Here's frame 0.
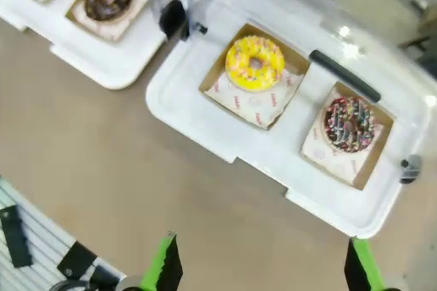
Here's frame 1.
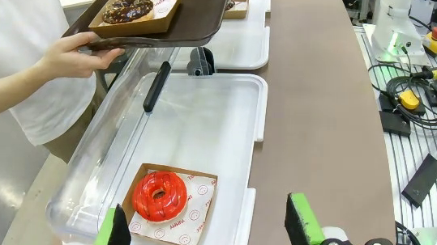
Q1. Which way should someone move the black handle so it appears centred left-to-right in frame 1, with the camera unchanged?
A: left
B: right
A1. B

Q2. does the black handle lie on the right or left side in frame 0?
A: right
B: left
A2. A

